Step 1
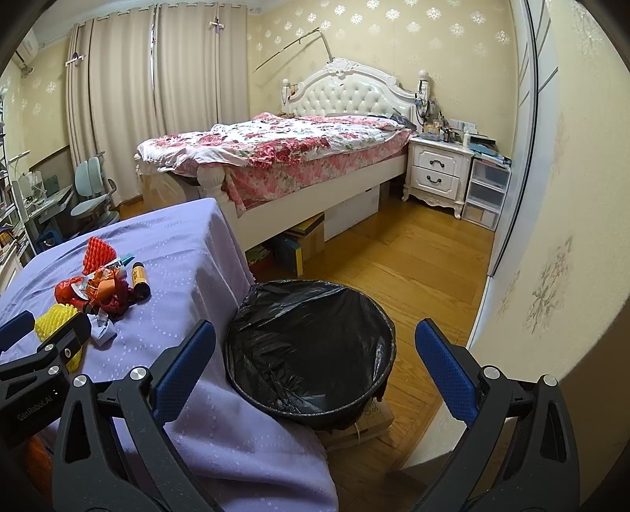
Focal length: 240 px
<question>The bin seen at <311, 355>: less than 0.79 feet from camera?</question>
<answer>no</answer>
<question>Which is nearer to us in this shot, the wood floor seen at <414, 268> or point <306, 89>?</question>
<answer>the wood floor seen at <414, 268></answer>
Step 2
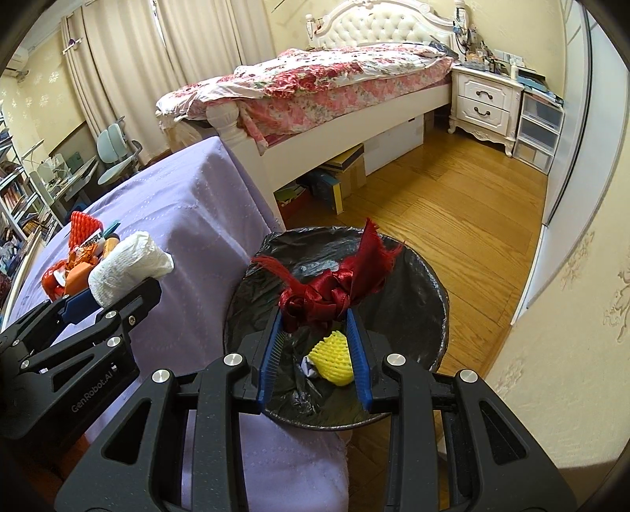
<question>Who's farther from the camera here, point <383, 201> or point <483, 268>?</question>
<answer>point <383, 201></answer>
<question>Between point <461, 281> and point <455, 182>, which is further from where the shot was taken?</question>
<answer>point <455, 182></answer>
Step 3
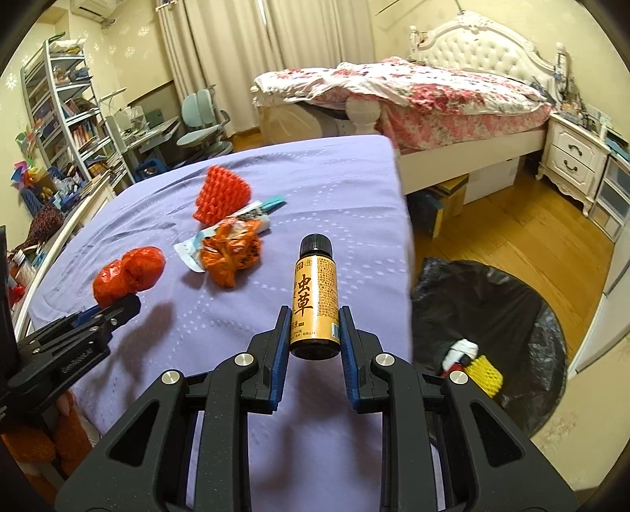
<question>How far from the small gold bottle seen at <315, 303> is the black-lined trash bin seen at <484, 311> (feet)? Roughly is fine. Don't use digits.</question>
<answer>one foot</answer>
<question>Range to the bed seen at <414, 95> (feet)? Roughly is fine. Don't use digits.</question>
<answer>two feet</answer>
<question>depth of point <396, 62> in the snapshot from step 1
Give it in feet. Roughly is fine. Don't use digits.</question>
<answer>six feet</answer>
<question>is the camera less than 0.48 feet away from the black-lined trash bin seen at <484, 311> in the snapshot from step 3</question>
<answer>no</answer>
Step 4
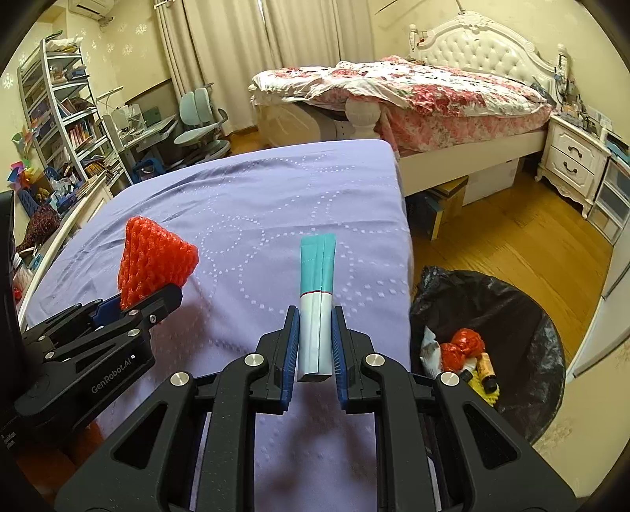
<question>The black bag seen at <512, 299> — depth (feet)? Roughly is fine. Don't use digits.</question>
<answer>one foot</answer>
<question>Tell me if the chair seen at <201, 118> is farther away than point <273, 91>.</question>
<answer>yes</answer>
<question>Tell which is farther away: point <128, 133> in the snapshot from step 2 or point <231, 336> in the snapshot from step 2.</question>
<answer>point <128, 133> in the snapshot from step 2</answer>
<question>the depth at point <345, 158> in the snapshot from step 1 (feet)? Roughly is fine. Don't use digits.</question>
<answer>four feet</answer>
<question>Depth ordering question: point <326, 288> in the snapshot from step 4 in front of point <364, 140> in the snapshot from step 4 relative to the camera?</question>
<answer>yes</answer>
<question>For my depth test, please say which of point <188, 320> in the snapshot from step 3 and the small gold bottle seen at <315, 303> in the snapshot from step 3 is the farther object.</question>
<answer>point <188, 320> in the snapshot from step 3</answer>
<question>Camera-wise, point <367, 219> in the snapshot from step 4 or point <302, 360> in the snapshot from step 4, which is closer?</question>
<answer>point <302, 360> in the snapshot from step 4</answer>
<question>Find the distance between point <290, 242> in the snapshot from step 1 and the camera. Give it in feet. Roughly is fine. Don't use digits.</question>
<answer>four feet</answer>
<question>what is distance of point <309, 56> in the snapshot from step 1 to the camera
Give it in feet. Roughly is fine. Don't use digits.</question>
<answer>seven feet</answer>
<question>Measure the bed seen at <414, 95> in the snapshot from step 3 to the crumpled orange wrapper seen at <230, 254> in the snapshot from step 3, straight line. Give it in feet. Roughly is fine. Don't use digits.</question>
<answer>two feet</answer>
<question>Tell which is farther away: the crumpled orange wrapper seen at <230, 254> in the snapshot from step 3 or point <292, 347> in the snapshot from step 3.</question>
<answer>the crumpled orange wrapper seen at <230, 254> in the snapshot from step 3</answer>
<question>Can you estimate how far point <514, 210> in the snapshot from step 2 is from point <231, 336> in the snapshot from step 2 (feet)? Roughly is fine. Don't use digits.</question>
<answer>four feet</answer>
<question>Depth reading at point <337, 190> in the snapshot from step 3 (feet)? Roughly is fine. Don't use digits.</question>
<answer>one foot</answer>
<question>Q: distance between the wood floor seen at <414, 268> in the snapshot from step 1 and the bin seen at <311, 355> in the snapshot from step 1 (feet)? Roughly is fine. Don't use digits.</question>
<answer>three feet</answer>
